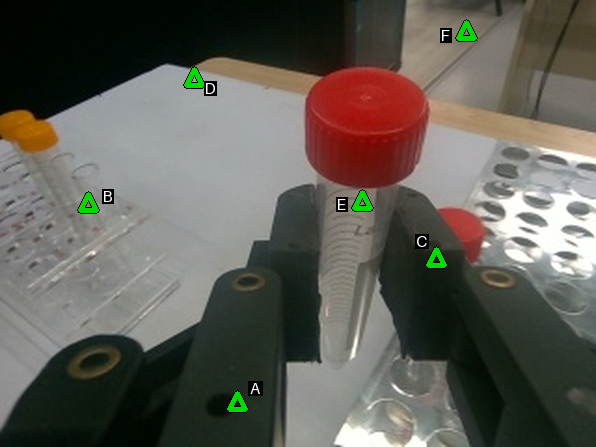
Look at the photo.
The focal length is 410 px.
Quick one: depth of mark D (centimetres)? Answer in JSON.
{"answer_cm": 60.4}
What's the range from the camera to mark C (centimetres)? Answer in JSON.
{"answer_cm": 7.4}
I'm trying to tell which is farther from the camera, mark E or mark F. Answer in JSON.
{"answer": "mark F"}
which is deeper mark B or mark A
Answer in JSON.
{"answer": "mark B"}
